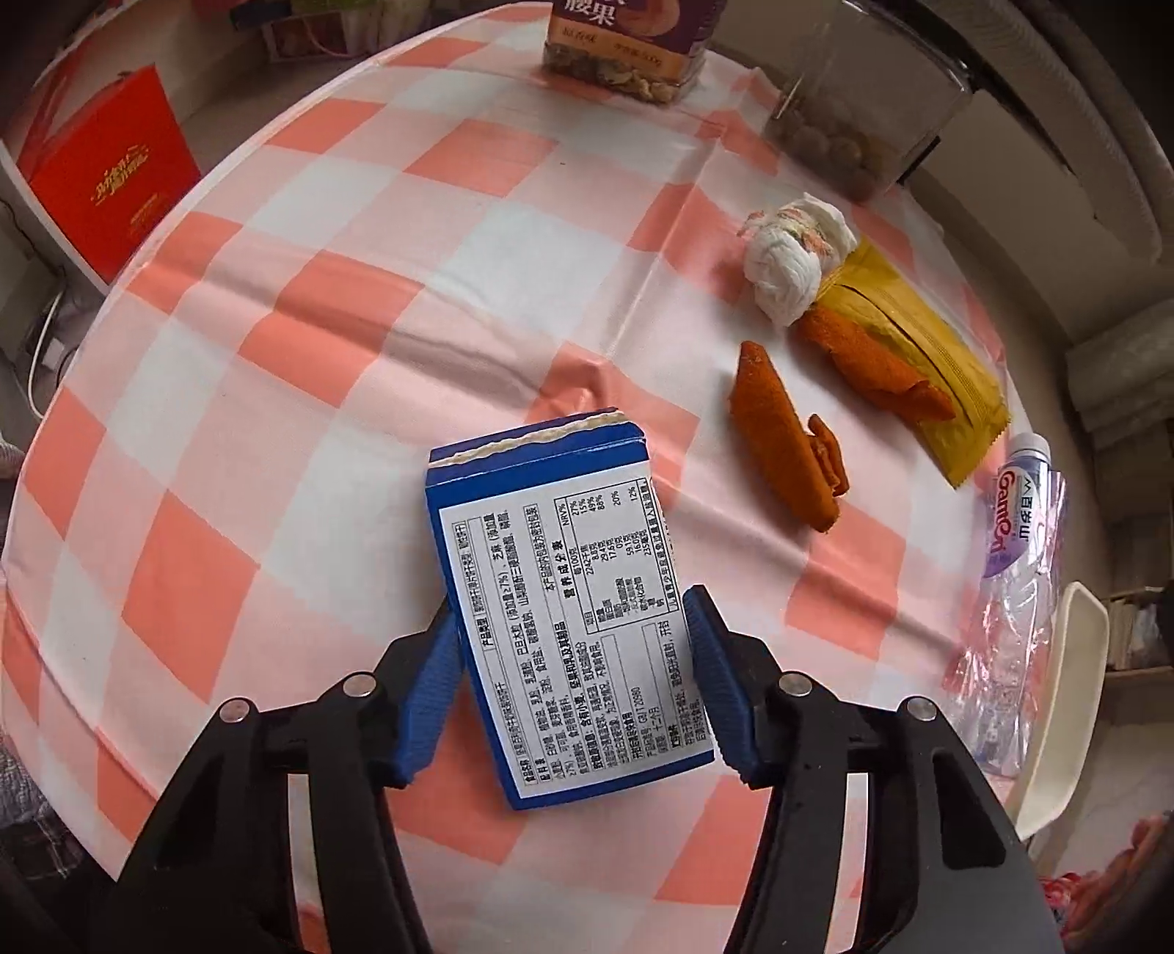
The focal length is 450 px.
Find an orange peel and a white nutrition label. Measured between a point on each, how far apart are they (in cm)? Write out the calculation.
Orange peel: at (789, 456), depth ≈ 14.2 cm
White nutrition label: at (566, 617), depth ≈ 10.5 cm
Difference across the image ≈ 8.6 cm
Depth difference = 14.2 - 10.5 = 3.7 cm
Distance = √(difference across the image² + depth difference²) = √(8.6² + 3.7²) = 9.4 cm
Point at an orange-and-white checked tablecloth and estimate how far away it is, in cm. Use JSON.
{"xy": [294, 309], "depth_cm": 13.8}
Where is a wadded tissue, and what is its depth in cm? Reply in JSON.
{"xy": [797, 254], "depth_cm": 14.7}
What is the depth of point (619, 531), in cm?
10.8
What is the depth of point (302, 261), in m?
0.144
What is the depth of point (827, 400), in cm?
16.9
